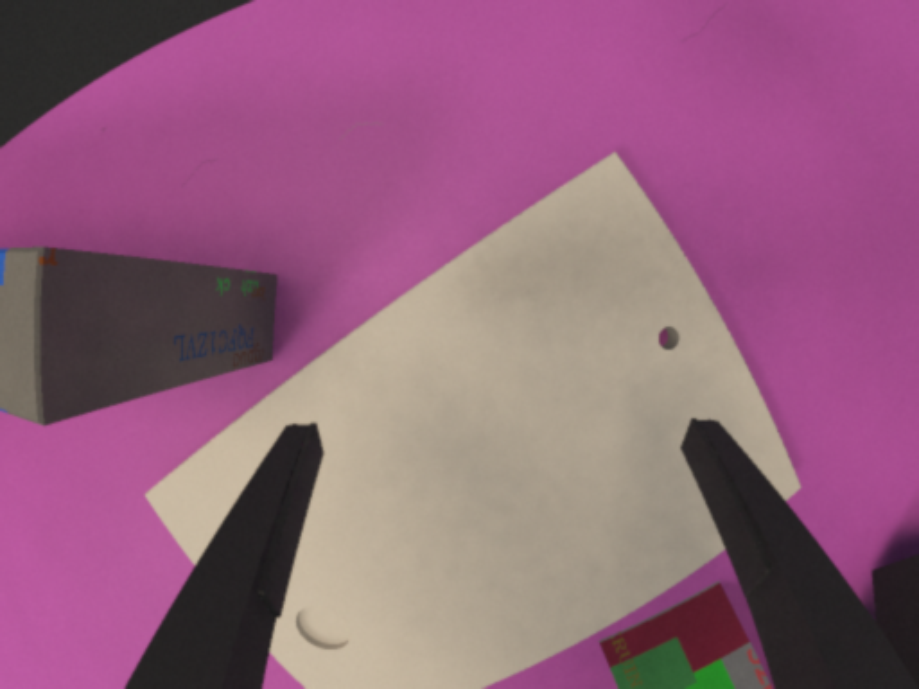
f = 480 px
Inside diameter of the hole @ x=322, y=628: 2.2 centimetres
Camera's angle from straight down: 6°
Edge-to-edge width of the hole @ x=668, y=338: 0.7 centimetres
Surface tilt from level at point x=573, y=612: 0°
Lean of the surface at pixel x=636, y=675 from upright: 43°
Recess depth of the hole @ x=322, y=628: 0.4 centimetres
